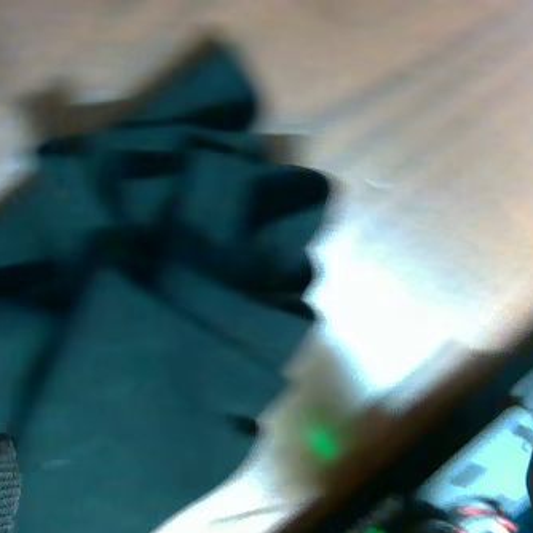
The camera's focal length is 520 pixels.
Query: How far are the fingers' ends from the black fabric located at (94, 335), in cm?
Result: 11.4
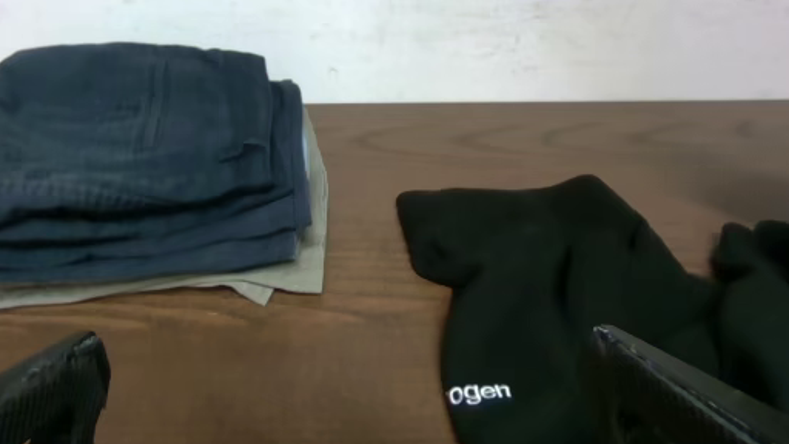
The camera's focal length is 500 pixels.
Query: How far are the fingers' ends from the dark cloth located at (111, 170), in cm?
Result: 28.4
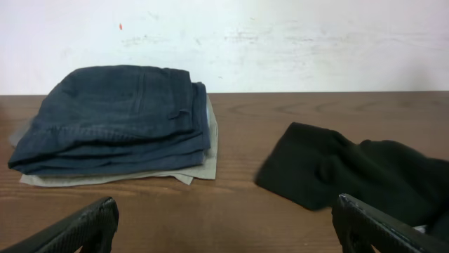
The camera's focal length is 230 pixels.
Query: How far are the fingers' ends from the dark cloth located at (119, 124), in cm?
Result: 28.0
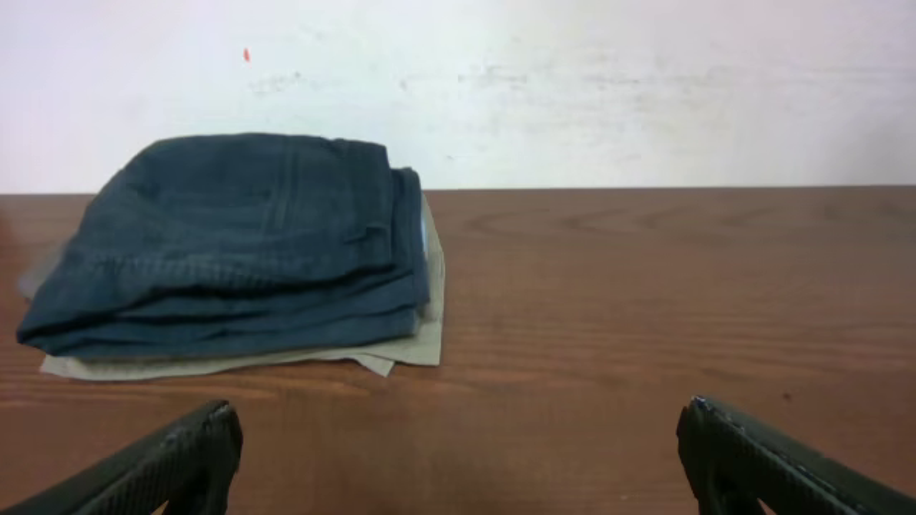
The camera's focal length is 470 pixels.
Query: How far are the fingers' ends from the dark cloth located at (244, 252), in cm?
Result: 28.1
